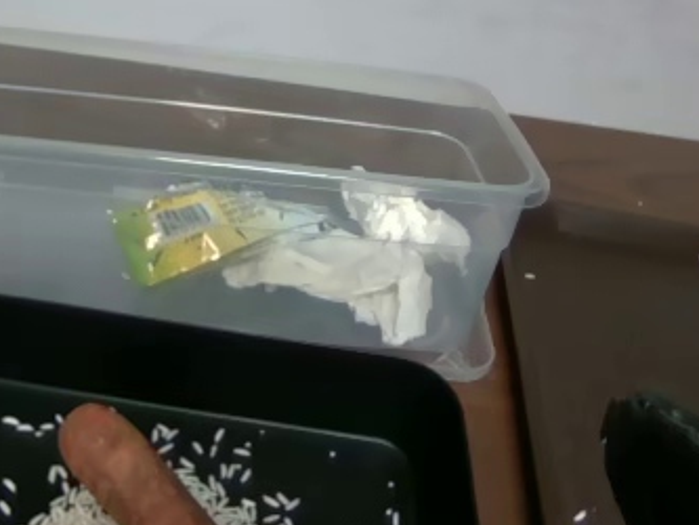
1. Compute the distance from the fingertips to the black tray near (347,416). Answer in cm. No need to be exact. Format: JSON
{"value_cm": 21}
